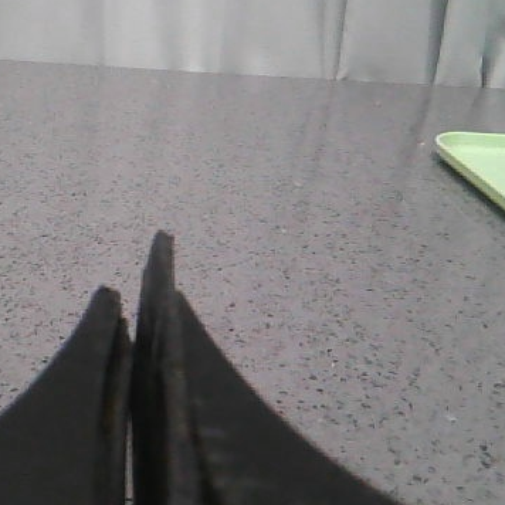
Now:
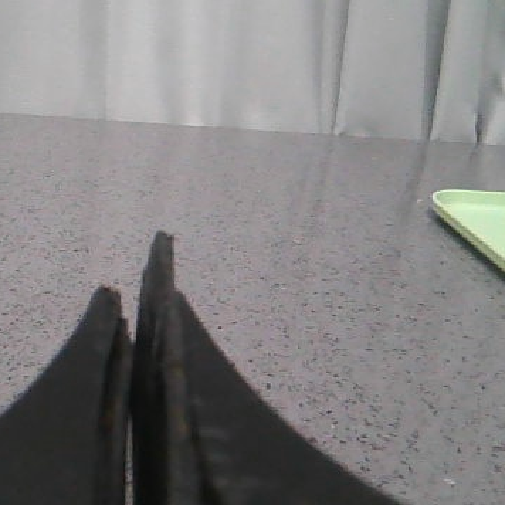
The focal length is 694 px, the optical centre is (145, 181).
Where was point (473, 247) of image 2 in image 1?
[476, 190]
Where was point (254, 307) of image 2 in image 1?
[254, 249]
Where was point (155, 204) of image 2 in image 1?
[154, 149]
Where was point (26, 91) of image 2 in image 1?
[22, 36]
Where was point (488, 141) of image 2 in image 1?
[493, 84]
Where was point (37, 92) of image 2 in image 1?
[33, 38]
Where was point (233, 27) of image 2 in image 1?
out of view
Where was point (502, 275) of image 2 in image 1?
out of view
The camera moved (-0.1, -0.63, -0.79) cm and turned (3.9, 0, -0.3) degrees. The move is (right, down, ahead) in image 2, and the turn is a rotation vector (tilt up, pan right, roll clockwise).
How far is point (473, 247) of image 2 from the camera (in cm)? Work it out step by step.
Same point in image 1: (476, 190)
Lens distortion: small
Without the rotation = (476, 190) rotated by (-3.9, 0, 0.3) degrees = (477, 239)
Parallax in y = 239 - 247 = -8 px, too small to triangulate
Estimated depth: about 47.5 cm
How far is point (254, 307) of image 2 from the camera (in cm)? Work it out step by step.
Same point in image 1: (254, 249)
Lens distortion: small
Without the rotation = (254, 249) rotated by (-3.9, 0, 0.3) degrees = (255, 298)
Parallax in y = 298 - 307 = -9 px, too small to triangulate
Estimated depth: about 37.0 cm
